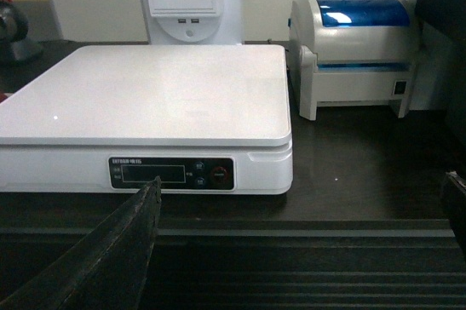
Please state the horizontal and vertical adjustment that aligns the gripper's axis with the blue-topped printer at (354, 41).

right: 10.8cm, down: 8.3cm

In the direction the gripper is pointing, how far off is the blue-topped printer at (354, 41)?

roughly 38.7cm

